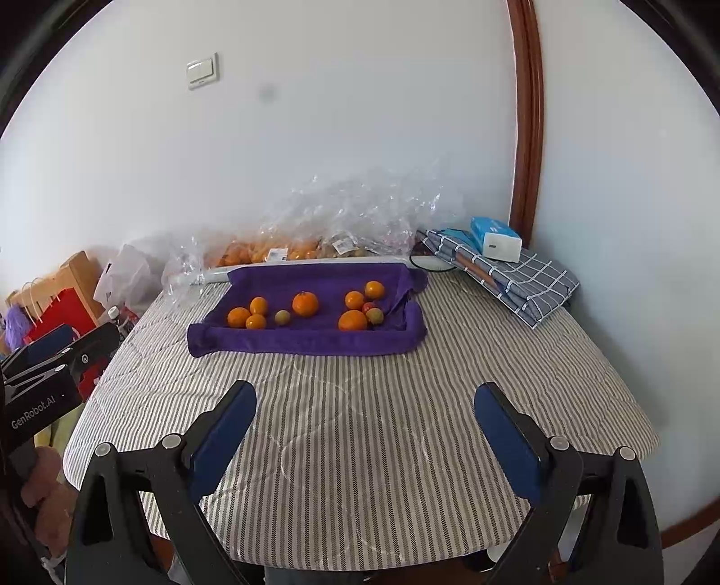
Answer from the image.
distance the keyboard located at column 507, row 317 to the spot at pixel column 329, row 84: Not in frame.
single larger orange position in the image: column 305, row 303
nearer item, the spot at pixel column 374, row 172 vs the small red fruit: The small red fruit.
